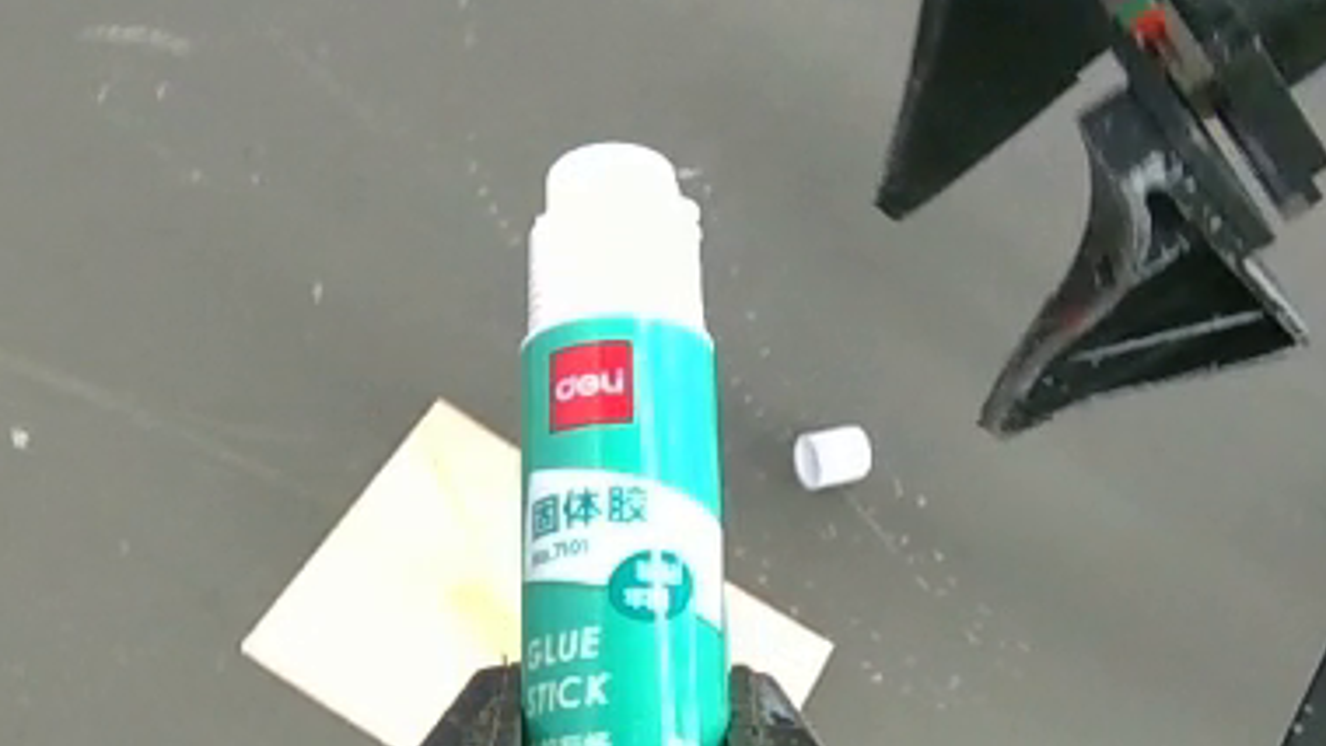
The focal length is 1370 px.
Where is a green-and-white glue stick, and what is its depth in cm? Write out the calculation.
Pixel: (624, 653)
Edges: (526, 555), (722, 555)
Apparent size = 722 - 526 = 196 px
Real size ≈ 1.9 cm
Distance = focal length · real size / apparent size = 1370 · 1.9 / 196 = 13.3 cm
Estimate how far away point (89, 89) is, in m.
0.509
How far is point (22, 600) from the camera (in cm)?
41.7
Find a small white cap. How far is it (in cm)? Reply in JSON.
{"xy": [827, 457], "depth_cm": 48.8}
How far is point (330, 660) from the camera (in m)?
0.429
